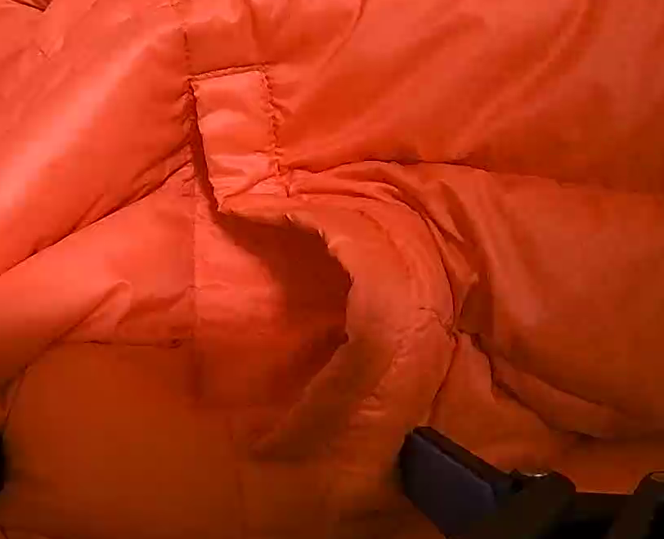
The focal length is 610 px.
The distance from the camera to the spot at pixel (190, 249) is 124mm.
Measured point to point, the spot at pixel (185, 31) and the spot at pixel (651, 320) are 118mm apart.
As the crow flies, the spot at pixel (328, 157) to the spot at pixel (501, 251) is 41mm.
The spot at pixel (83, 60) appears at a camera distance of 126mm.
